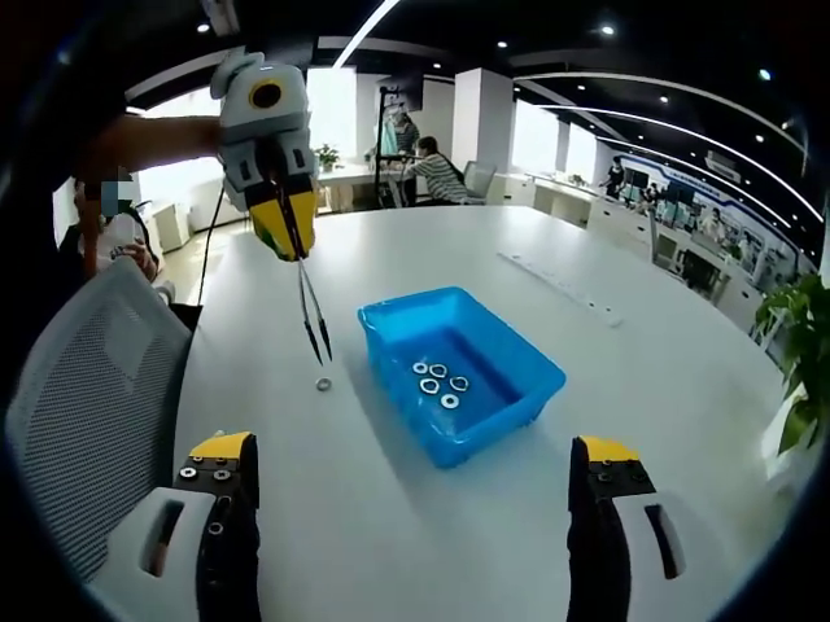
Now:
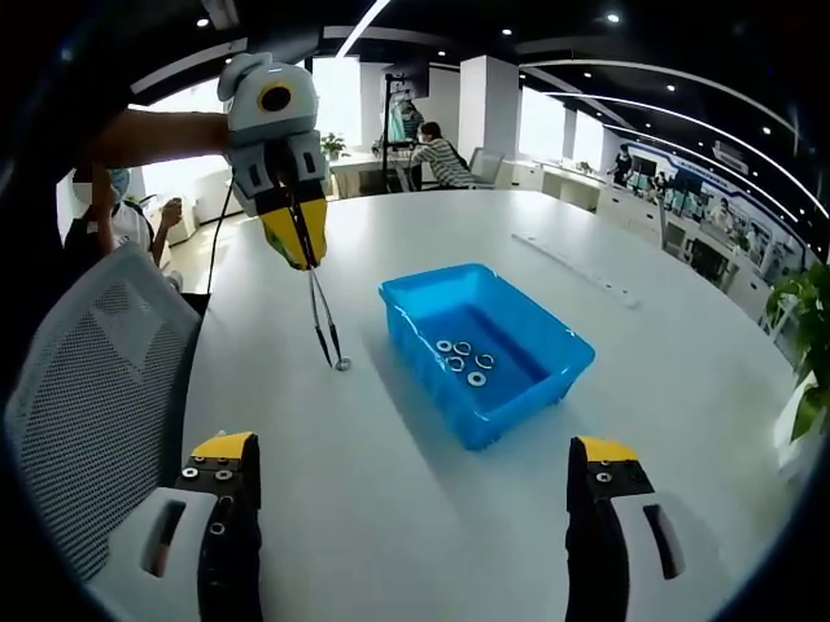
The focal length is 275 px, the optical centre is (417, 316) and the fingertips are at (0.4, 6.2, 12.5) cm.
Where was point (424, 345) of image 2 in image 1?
[400, 368]
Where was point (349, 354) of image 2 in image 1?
[329, 375]
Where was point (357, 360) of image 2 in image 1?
[337, 381]
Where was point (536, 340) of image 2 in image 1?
[510, 363]
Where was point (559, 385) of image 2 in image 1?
[531, 407]
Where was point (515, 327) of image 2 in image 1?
[491, 350]
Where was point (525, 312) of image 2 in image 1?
[501, 337]
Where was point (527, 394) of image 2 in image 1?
[498, 416]
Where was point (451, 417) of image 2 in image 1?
[423, 439]
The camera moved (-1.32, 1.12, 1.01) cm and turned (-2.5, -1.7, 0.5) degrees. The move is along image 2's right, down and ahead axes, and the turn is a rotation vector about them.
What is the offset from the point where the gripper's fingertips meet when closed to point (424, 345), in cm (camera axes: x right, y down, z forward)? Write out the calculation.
Match in image 1: (400, 368)
Lens distortion: too large to triangulate
Depth by eye ≈ 19.2 cm
Right of the camera = (x − centre x) × depth ÷ focal length = (424 − 417) × 19.2 ÷ 275 = 0.5 cm
Down from the camera = (y − centre y) × depth ÷ focal length = (345 − 316) × 19.2 ÷ 275 = 2.0 cm
From the fingertips = (right, down, depth) − fingertips = (0.5, 2.0, 19.2) − (0.4, 6.2, 12.5) = (0.1, -4.2, 6.7) cm
Between the fingers? no
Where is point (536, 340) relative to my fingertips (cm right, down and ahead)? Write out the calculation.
Match in image 1: (510, 363)
Lens distortion: too large to triangulate
Depth by eye ≈ 23.8 cm
Right of the camera ≈ 11.0 cm
Down from the camera ≈ 2.2 cm
From the fingertips = (right, down, depth) − fingertips = (11.0, 2.2, 23.8) − (0.4, 6.2, 12.5) = (10.6, -4.0, 11.3) cm
Between the fingers? no
